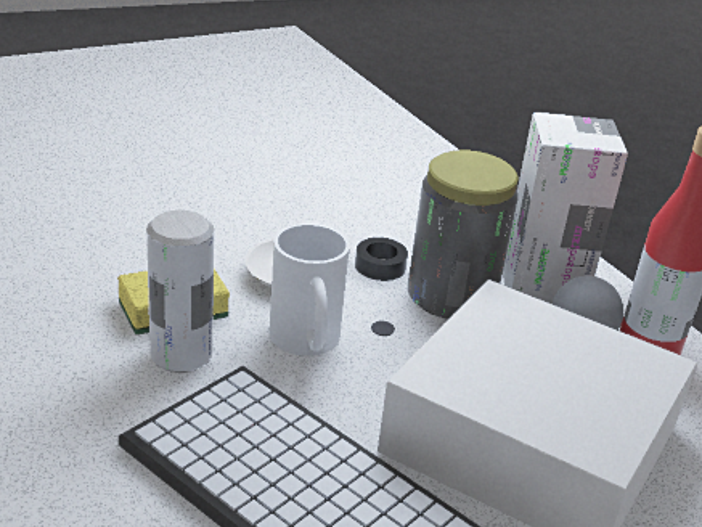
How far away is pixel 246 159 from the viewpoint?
122.0cm

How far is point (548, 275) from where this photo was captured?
0.99 meters

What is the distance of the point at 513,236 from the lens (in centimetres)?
101.7

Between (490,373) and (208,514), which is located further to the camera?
(490,373)

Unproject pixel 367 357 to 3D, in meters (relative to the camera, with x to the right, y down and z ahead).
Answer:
(0.014, 0.084, 0.922)

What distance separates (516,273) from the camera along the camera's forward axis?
0.99 metres

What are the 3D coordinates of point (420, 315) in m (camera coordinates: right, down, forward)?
(0.066, 0.050, 0.984)

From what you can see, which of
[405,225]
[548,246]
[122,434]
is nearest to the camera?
[122,434]

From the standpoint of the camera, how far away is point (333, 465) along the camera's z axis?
0.78 metres

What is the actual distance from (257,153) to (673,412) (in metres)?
0.62

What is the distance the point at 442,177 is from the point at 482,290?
108 millimetres

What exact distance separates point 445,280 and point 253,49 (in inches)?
26.95

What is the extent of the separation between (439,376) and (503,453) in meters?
0.08

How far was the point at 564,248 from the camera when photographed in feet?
3.19

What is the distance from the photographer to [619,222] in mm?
2821

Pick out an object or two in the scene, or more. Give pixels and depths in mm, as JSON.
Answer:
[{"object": "bottle", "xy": [680, 249], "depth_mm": 864}, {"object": "keyboard", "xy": [331, 518], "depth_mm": 732}, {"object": "box", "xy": [563, 203], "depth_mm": 946}]

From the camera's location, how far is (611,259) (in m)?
2.65

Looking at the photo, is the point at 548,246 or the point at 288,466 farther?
the point at 548,246
